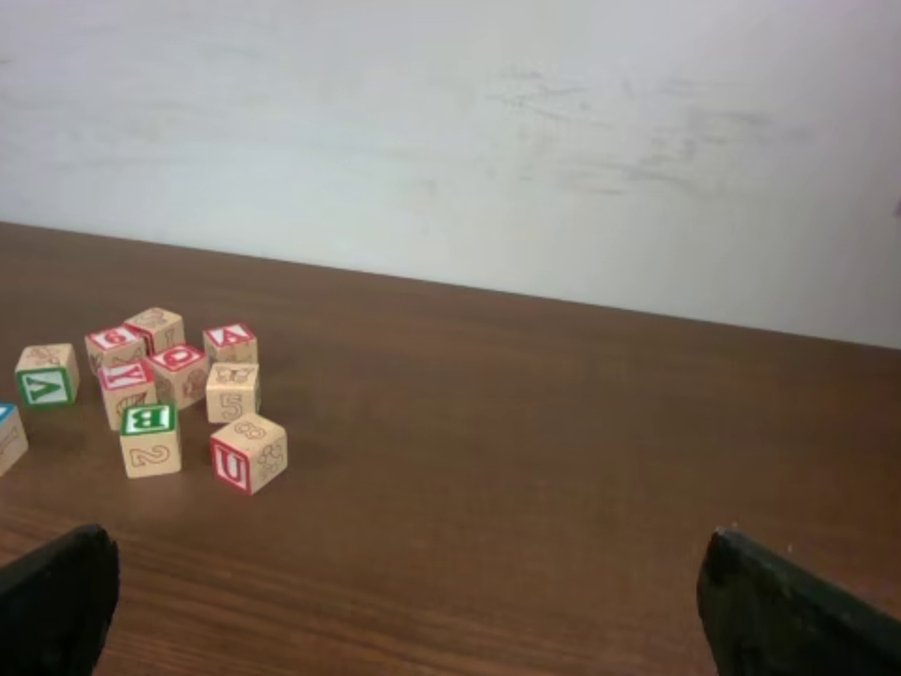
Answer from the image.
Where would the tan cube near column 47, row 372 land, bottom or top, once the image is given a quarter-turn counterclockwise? bottom
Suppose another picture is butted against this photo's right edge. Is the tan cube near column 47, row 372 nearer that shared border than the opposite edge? no
